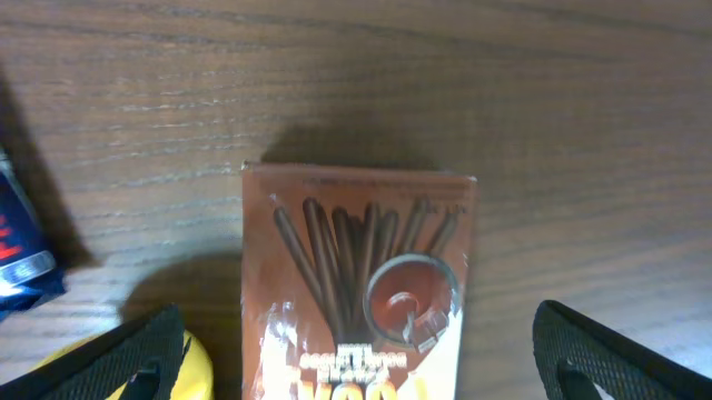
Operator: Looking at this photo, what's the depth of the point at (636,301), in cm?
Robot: 15.4
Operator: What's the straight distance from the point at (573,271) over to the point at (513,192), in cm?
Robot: 4.4
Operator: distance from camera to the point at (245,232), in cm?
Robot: 11.6
